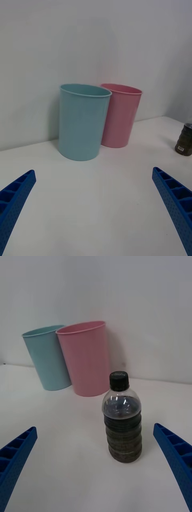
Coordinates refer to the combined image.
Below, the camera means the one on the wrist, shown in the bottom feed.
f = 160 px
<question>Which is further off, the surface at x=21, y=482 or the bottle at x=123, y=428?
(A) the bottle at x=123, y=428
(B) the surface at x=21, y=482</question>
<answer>B</answer>
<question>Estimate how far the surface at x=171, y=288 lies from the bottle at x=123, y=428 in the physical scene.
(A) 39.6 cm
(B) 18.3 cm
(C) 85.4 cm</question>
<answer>A</answer>
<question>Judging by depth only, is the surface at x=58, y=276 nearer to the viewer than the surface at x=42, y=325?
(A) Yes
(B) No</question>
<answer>A</answer>
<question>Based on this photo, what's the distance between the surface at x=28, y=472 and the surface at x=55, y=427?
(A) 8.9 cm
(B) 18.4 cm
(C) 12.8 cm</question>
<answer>C</answer>
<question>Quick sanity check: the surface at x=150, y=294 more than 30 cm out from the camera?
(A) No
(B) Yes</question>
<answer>B</answer>
